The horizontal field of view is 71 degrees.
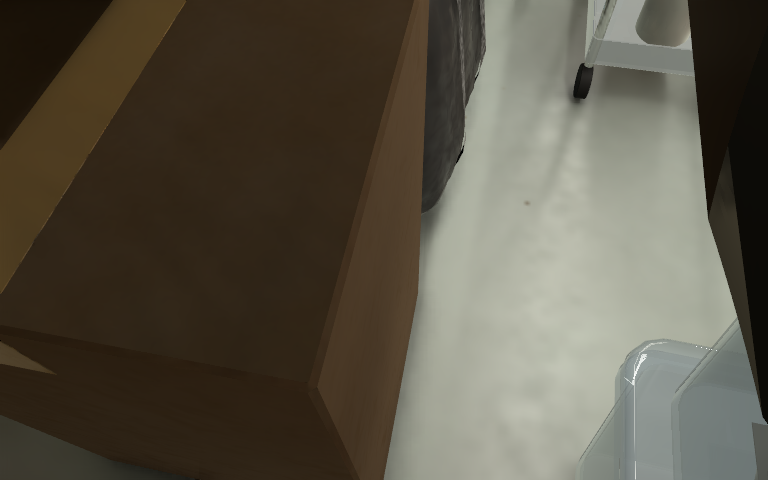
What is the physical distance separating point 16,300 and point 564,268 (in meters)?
0.705

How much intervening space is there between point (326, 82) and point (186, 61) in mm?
85

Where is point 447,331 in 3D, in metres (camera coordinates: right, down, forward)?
(0.088, 0.127, 0.752)

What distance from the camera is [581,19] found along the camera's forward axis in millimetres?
1099

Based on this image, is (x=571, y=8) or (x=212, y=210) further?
(x=571, y=8)

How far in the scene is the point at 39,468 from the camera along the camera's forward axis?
0.675 meters

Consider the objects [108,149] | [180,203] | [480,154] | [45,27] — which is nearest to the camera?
[180,203]

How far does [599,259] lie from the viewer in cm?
80.3

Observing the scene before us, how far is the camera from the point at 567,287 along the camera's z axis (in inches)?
30.75

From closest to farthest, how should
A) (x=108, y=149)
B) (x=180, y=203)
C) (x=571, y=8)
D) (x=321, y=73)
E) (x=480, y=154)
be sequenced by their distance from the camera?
(x=180, y=203) < (x=108, y=149) < (x=321, y=73) < (x=480, y=154) < (x=571, y=8)

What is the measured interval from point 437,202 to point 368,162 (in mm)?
526

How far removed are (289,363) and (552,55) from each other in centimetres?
99.1

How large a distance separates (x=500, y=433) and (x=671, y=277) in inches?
13.59

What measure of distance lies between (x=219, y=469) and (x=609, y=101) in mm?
862

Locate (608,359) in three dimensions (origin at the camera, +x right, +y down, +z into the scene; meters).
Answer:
(0.299, 0.159, 0.722)

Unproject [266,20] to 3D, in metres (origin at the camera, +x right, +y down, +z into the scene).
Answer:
(-0.072, -0.134, 0.332)

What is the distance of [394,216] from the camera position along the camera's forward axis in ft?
1.233

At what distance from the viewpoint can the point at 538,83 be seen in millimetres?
1005

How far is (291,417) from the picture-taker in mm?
255

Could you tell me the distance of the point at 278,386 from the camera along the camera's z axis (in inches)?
8.38

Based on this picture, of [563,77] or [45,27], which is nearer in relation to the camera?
[45,27]

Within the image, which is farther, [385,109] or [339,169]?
[385,109]

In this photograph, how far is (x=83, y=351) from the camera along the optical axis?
8.92 inches
